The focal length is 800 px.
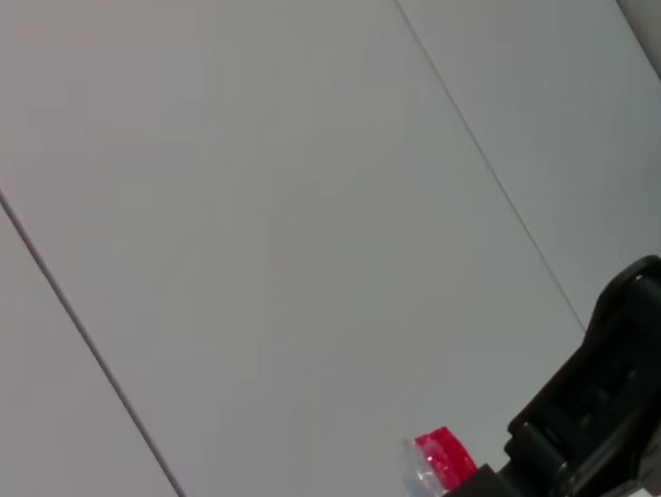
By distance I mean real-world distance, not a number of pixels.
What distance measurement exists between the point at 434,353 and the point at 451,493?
33.3cm

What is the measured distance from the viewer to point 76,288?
41.3 centimetres

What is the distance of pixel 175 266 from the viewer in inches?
17.72

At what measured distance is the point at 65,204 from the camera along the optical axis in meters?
0.425

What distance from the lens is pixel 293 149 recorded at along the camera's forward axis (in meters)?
0.530

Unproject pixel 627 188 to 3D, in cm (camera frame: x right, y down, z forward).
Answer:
(28.1, -5.6, 75.6)

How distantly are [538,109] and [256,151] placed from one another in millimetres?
312

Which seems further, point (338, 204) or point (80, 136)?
point (338, 204)

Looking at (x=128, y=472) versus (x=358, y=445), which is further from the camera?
(x=358, y=445)

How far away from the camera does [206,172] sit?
484 mm

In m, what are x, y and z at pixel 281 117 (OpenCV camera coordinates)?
(-0.032, -0.086, 0.533)

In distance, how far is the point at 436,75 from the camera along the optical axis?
64.4 centimetres

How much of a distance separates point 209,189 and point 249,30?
12.7cm

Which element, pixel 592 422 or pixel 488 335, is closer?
pixel 592 422

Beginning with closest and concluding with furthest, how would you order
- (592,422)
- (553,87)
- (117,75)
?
(592,422) → (117,75) → (553,87)

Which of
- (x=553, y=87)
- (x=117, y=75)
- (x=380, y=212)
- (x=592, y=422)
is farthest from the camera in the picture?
(x=553, y=87)

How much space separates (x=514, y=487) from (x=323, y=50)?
42.2 centimetres

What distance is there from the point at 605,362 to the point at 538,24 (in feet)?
2.019

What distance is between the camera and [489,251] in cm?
61.4

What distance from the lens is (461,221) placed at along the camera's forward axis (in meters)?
0.606

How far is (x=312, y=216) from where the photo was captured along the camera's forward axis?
1.709 feet

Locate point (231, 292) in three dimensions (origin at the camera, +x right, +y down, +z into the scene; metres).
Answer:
(-0.057, 0.026, 0.466)

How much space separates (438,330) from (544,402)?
34.8 centimetres
